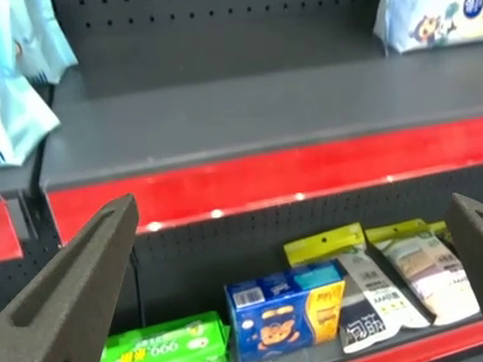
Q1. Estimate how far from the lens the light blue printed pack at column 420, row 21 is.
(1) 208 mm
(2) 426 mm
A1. 2

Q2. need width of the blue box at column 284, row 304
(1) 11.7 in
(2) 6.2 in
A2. 2

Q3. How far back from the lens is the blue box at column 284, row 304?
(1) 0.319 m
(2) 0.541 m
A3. 2

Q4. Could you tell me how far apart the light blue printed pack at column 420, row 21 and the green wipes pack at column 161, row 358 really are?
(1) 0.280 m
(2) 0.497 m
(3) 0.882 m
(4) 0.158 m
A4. 2

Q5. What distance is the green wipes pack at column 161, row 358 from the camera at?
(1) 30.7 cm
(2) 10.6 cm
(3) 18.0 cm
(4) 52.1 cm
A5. 4

